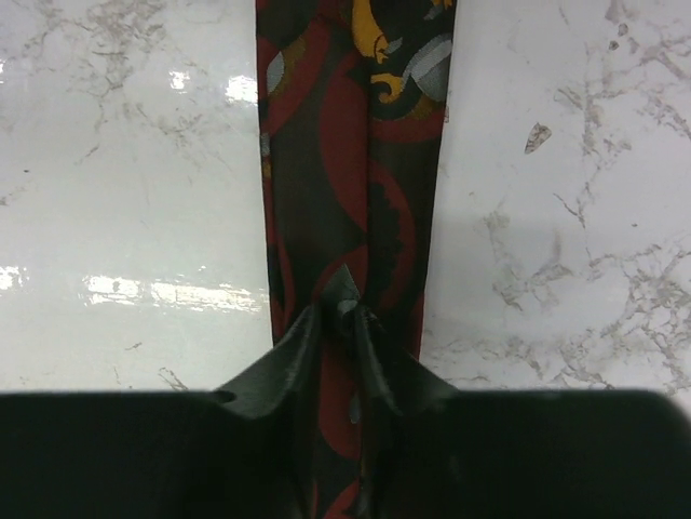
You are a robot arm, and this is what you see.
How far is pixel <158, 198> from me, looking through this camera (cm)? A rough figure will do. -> About 15 centimeters.
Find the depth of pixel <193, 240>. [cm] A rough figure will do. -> It's roughly 15 centimeters from the lens.
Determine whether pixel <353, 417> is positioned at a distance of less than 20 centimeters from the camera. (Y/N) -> Y
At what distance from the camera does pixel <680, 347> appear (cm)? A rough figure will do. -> I'd say 16 centimeters.
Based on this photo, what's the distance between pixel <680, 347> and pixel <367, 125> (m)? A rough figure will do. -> My estimate is 0.15 meters.
